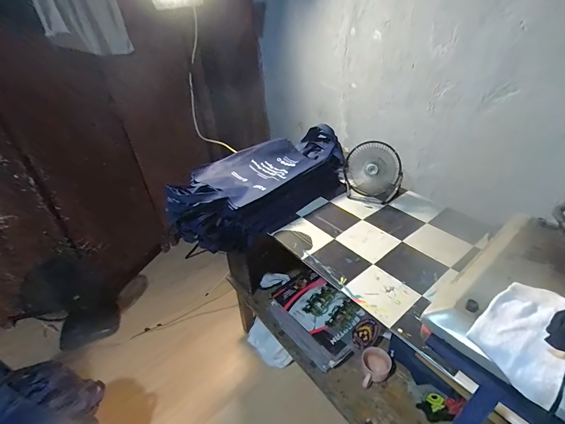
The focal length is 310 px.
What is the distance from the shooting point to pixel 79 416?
2.958 ft

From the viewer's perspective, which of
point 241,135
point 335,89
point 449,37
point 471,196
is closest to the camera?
point 449,37

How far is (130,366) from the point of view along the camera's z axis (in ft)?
4.934

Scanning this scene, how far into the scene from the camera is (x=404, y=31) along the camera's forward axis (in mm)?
999

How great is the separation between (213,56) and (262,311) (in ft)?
3.662

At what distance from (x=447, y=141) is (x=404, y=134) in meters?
0.157

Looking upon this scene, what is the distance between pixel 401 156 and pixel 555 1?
0.563 metres

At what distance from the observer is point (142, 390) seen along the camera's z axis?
52.79 inches

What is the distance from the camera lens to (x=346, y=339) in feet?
3.447

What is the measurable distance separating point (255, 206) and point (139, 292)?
1.314 metres

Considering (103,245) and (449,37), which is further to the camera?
(103,245)

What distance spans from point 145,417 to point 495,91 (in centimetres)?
168.7

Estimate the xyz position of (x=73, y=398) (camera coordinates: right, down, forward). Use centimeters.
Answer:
(-62.2, 55.4, 92.2)

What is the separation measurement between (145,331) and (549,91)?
6.067ft

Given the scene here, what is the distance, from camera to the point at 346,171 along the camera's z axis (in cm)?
110.1

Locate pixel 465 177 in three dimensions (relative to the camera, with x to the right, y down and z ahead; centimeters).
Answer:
(59.5, -11.3, 101.0)

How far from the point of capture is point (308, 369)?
106.3 centimetres

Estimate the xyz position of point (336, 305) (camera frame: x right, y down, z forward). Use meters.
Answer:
(0.201, 0.349, 1.158)

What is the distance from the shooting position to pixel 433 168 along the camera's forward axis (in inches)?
43.34

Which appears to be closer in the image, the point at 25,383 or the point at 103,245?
the point at 25,383

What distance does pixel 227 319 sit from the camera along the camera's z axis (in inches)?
65.45

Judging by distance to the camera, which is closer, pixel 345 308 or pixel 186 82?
pixel 345 308

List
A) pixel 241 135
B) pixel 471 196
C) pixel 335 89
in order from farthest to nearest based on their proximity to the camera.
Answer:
1. pixel 241 135
2. pixel 335 89
3. pixel 471 196
